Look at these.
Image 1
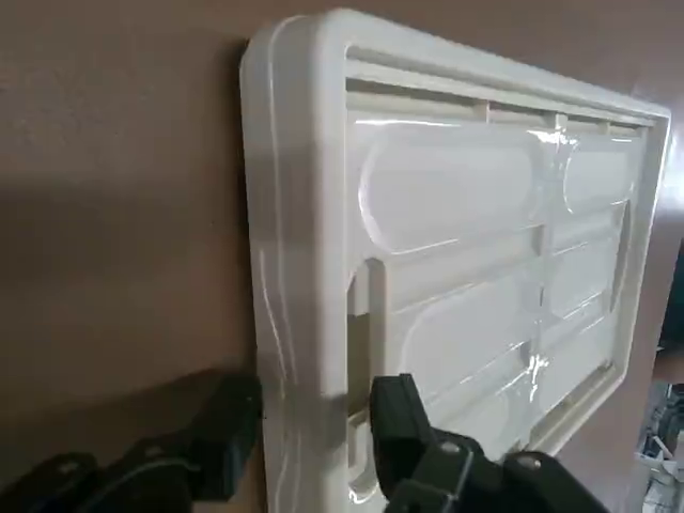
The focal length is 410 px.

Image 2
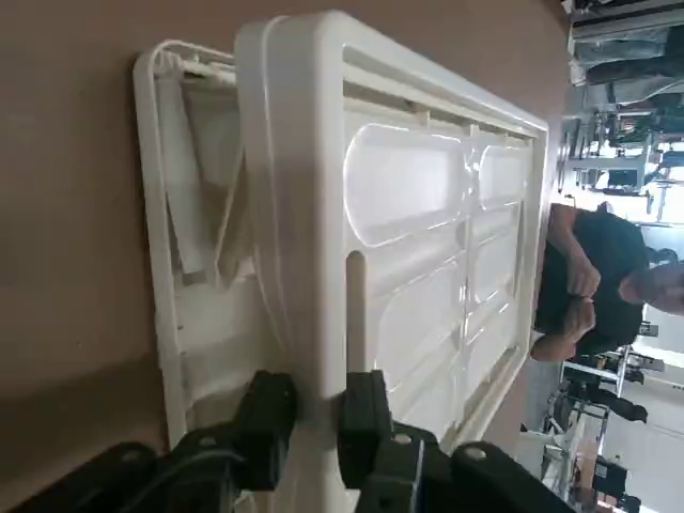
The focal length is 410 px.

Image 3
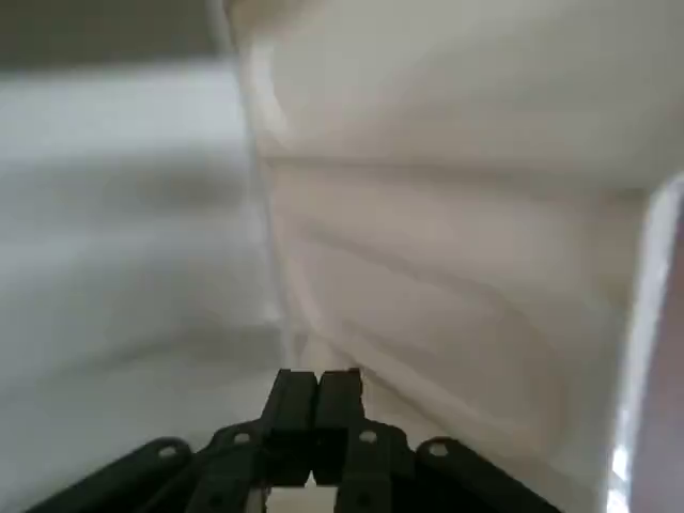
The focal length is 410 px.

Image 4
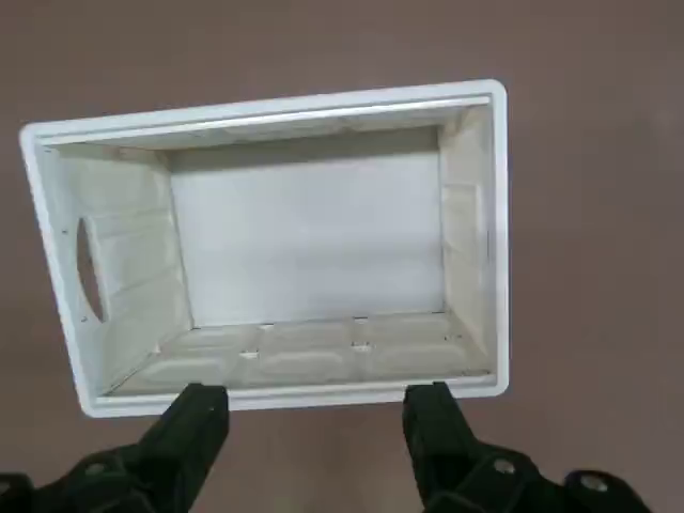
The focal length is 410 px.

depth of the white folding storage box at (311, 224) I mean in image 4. From the lens, the white folding storage box at (311, 224) is about 55.6 centimetres away.
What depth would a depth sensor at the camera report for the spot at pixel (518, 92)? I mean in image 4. The depth of the spot at pixel (518, 92) is 53.9 centimetres.
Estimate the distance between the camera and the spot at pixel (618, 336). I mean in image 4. The spot at pixel (618, 336) sits 59.9 centimetres from the camera.
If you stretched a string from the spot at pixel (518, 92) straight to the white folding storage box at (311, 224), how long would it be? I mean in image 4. A string stretched from the spot at pixel (518, 92) to the white folding storage box at (311, 224) would measure 32.4 centimetres.
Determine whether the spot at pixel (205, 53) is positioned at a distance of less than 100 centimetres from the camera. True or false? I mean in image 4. true
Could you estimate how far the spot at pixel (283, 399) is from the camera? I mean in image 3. Measured from the camera, the spot at pixel (283, 399) is 11.6 centimetres away.
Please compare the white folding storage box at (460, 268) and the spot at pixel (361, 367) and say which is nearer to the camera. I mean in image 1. Out of the white folding storage box at (460, 268) and the spot at pixel (361, 367), closest to the camera is the spot at pixel (361, 367).
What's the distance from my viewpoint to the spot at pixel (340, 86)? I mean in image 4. Seen from the camera, the spot at pixel (340, 86) lies at a depth of 54.7 centimetres.
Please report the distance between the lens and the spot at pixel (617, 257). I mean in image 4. The spot at pixel (617, 257) appears at a camera distance of 57.5 centimetres.
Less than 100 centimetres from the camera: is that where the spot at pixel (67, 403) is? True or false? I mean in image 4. true
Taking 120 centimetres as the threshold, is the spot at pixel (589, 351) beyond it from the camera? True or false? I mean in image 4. false
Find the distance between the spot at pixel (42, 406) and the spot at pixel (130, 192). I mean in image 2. The distance separating the spot at pixel (42, 406) and the spot at pixel (130, 192) is roughly 9.8 centimetres.
